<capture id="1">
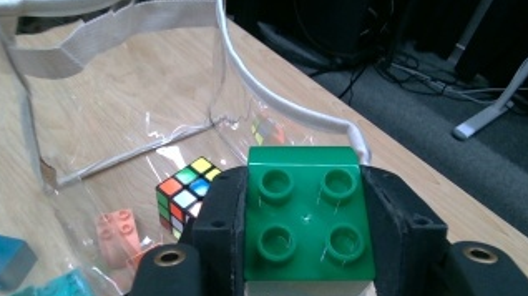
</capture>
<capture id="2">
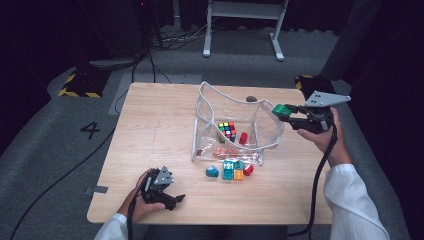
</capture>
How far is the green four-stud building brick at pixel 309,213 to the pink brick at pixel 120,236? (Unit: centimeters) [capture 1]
26.5 cm
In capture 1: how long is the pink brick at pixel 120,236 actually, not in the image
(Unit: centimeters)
5.3 cm
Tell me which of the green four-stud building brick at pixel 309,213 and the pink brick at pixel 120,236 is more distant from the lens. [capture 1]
the pink brick
